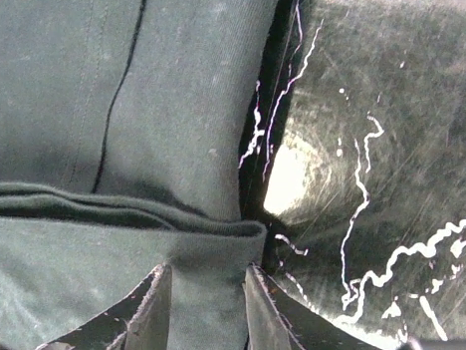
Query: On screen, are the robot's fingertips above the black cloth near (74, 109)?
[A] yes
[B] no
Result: B
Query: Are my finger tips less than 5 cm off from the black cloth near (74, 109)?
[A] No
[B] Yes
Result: A
